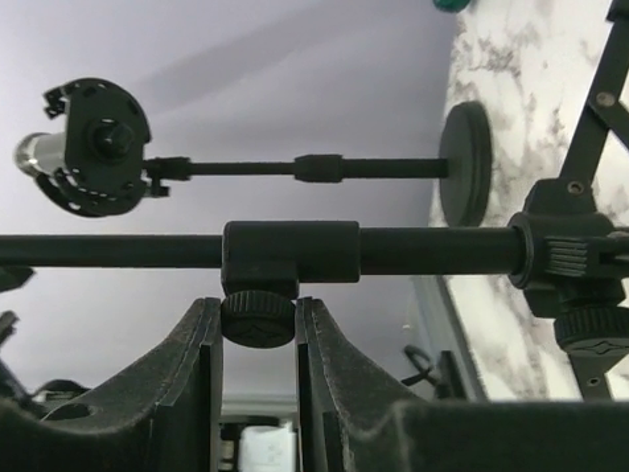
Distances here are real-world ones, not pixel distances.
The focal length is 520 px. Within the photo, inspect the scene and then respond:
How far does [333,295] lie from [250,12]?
379 millimetres

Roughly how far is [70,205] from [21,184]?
0.323 m

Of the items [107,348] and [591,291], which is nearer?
[591,291]

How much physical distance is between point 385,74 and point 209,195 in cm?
25.3

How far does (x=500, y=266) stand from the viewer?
0.155 meters

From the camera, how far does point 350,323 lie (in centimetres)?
74.9

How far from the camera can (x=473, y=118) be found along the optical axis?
40.8 centimetres

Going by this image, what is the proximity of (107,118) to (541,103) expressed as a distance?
29.3 cm

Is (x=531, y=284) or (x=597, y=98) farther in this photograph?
(x=597, y=98)

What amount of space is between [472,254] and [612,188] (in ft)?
0.396

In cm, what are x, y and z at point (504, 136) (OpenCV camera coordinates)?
(13.2, -6.9, 37.1)

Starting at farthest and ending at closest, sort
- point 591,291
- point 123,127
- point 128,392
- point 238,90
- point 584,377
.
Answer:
point 238,90, point 123,127, point 584,377, point 591,291, point 128,392

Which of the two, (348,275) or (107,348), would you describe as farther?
(107,348)

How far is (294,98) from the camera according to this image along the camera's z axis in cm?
57.6

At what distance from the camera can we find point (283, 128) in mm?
594

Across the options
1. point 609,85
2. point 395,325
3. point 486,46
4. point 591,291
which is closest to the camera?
point 591,291

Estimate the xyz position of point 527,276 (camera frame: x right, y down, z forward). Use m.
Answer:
(0.061, 0.012, 0.151)

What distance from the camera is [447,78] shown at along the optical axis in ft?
1.839

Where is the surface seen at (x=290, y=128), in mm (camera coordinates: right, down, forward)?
(-28, -122, 594)

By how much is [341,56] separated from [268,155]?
13.9 centimetres

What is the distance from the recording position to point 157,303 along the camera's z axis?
0.718m

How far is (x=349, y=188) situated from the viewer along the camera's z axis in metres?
0.637

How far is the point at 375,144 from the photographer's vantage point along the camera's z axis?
0.600m
